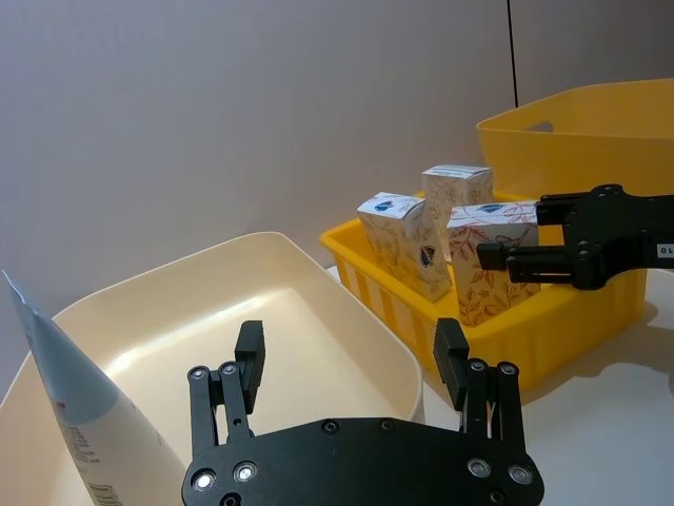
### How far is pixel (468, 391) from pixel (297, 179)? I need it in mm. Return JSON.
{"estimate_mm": 373}

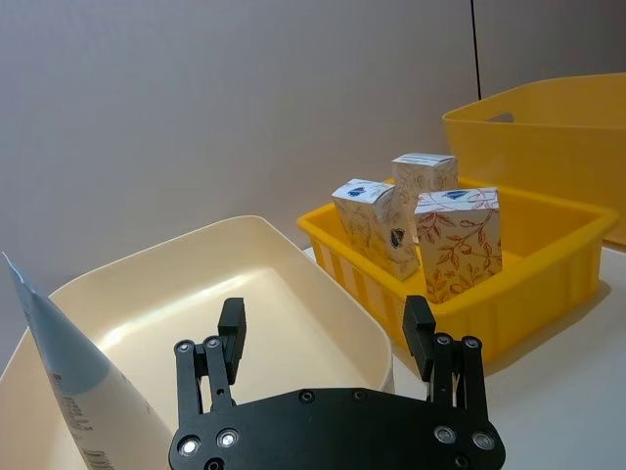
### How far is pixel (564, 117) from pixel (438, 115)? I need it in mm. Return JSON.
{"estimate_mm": 178}

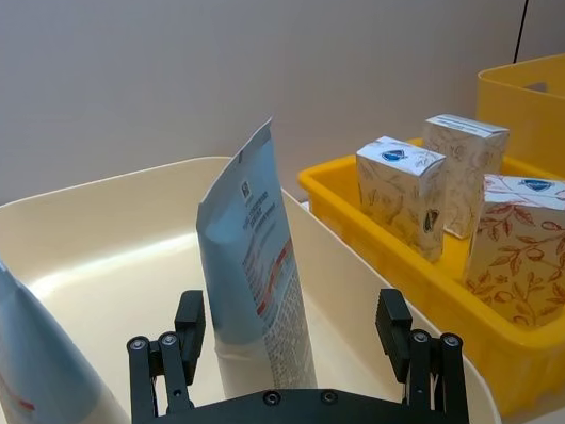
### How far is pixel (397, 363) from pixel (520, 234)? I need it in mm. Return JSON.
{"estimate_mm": 154}

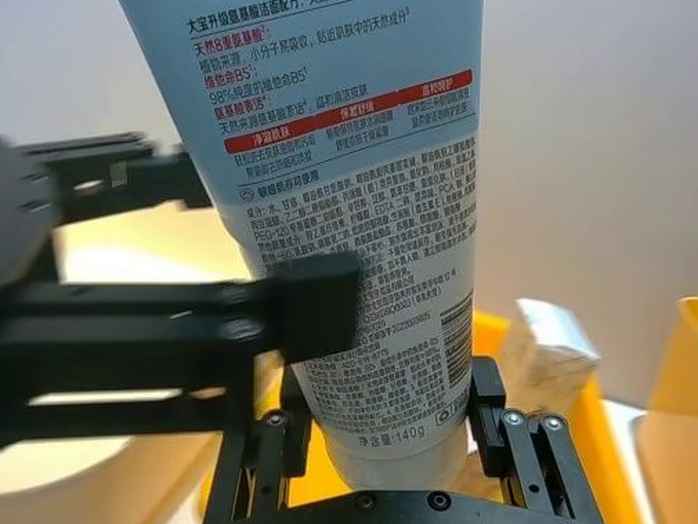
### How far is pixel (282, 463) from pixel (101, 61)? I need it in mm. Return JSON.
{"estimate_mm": 466}

